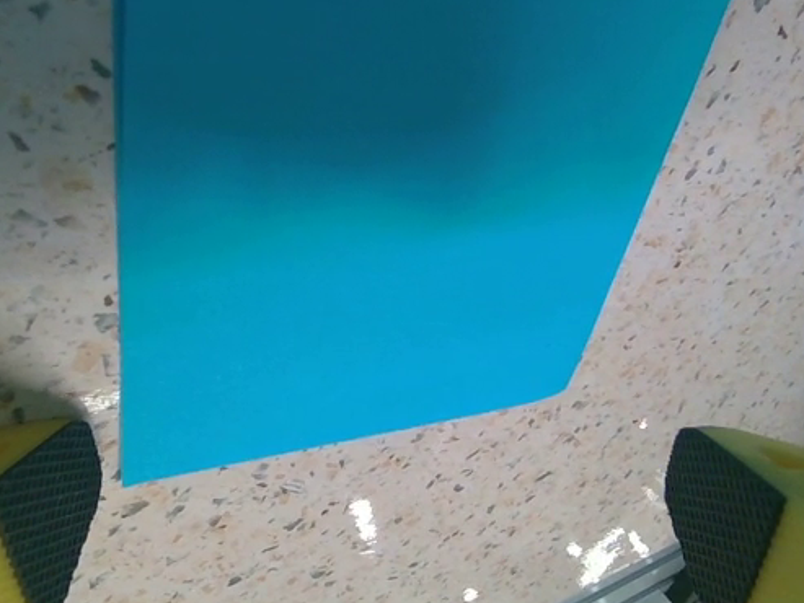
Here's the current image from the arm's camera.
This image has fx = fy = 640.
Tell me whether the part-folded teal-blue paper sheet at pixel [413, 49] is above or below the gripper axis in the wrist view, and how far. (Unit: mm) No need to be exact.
Up 55 mm.

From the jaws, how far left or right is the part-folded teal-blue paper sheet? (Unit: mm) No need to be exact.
Right 4 mm.

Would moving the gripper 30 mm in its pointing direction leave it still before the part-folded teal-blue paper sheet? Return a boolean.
False

